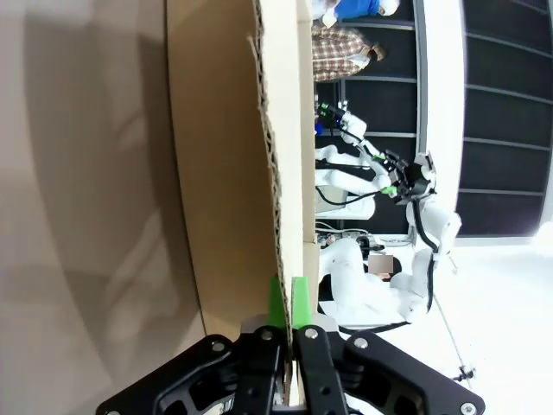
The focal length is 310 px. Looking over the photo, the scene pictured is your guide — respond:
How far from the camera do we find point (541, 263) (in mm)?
3784

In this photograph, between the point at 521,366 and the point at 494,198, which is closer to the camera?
the point at 521,366

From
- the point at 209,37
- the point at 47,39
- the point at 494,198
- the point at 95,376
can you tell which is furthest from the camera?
the point at 494,198

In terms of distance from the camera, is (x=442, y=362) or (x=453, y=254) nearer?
(x=442, y=362)

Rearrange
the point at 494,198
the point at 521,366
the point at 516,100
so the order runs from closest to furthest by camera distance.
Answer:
the point at 521,366 → the point at 516,100 → the point at 494,198

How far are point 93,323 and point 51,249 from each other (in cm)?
4.8

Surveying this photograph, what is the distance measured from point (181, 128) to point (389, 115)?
4747 millimetres

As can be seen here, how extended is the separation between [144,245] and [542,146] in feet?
19.00

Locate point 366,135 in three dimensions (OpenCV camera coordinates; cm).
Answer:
(139.5, -118.6, 460.0)

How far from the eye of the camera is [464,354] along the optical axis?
2.65 meters

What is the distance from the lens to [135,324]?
0.17 metres

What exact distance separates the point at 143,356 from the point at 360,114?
4.80 metres

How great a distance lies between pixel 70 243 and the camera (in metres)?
0.12

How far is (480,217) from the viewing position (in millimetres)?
4536

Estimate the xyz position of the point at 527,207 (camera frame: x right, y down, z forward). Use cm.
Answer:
(438.2, -9.1, 421.4)

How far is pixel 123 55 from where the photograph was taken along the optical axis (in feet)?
0.50

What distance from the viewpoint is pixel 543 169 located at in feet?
12.64

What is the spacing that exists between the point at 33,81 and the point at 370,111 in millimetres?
4826

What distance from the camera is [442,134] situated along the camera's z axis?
4.11 meters

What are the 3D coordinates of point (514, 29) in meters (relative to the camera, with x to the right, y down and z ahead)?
(3.588, -2.746, 3.109)

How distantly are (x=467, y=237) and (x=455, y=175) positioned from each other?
3.904 ft

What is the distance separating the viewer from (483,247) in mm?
4508

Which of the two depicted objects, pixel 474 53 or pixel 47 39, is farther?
pixel 474 53
